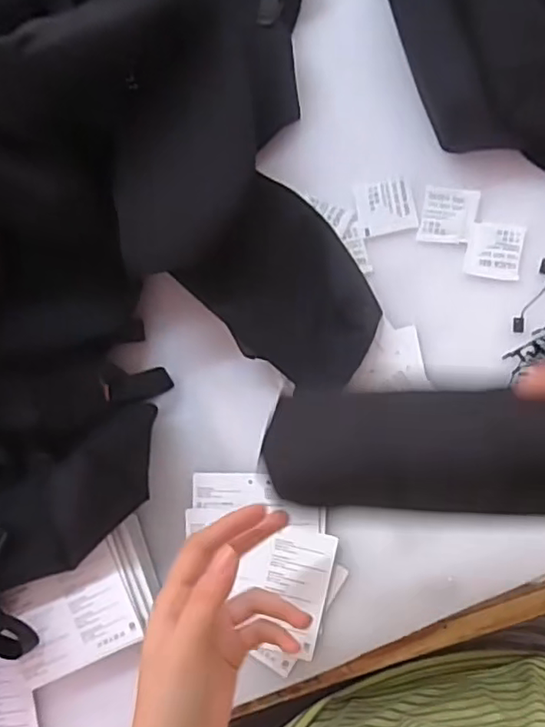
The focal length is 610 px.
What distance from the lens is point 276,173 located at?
1.632 ft

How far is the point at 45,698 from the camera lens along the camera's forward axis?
436mm

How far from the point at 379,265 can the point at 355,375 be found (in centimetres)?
8.3

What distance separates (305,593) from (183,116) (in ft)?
1.057

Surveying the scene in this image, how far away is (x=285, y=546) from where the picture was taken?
0.419m

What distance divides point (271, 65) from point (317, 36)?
63mm

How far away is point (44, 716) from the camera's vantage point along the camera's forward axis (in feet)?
1.428

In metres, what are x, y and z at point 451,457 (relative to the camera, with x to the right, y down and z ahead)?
(0.130, 0.070, 0.415)

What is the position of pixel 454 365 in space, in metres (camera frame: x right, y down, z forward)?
(0.133, 0.007, 0.432)

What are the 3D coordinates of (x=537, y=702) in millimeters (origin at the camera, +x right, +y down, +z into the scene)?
(186, 236, 359)

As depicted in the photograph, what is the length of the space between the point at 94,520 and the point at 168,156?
0.239 meters

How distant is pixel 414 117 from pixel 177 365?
0.252 metres

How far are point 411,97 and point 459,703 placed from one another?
445mm

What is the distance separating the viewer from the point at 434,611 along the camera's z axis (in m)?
0.378

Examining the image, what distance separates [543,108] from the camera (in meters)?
0.424

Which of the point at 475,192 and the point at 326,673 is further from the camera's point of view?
the point at 475,192

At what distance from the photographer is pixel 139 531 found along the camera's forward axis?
448mm

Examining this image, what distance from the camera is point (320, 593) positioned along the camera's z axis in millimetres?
398

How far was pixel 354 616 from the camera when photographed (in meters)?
0.391
